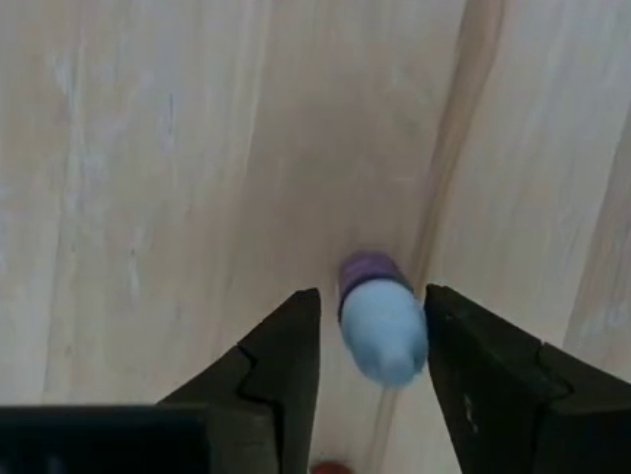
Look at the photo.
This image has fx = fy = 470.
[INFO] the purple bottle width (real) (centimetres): 1.7
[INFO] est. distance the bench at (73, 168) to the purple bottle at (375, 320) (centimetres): 8.7
